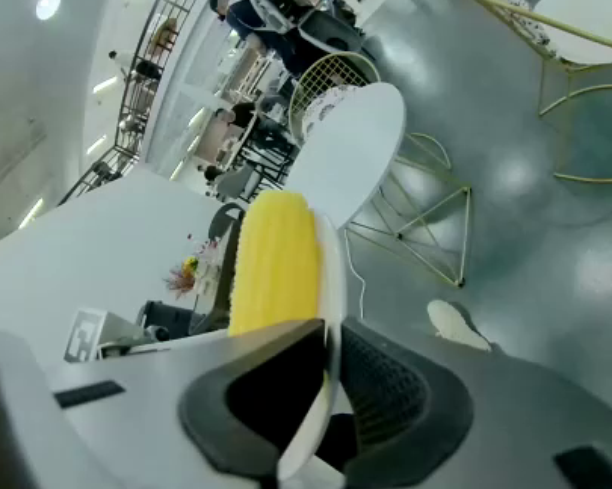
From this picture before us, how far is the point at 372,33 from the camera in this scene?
2349mm

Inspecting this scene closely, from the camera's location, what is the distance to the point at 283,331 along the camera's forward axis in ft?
0.31

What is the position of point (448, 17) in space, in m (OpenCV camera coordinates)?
(1.191, -1.961, 1.155)

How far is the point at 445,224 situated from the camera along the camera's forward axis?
86.7 cm

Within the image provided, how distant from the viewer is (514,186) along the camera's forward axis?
24.74 inches

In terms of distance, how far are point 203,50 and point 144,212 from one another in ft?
10.86

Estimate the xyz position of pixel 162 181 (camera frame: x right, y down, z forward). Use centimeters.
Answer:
(-238.1, -95.5, 341.4)

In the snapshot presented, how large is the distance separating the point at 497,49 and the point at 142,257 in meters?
3.76

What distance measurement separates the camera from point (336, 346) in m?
0.11

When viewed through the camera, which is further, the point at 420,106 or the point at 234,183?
the point at 234,183

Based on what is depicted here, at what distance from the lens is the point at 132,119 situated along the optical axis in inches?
169.12

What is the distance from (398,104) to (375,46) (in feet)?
9.37

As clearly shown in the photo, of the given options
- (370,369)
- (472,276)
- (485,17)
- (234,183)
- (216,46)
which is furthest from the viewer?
(216,46)

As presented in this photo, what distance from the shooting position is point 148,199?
3069 millimetres

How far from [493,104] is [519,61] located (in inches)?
12.87

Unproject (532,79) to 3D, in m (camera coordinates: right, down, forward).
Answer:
(1.024, -0.729, 0.565)

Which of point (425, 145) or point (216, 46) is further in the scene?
point (216, 46)

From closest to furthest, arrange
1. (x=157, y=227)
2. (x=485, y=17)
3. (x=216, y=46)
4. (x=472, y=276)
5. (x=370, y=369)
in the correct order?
1. (x=370, y=369)
2. (x=472, y=276)
3. (x=485, y=17)
4. (x=157, y=227)
5. (x=216, y=46)

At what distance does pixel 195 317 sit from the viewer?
145.8cm

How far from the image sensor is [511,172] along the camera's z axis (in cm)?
64.4

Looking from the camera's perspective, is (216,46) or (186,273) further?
(216,46)

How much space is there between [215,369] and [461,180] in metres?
1.10

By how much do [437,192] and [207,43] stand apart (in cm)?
500.9
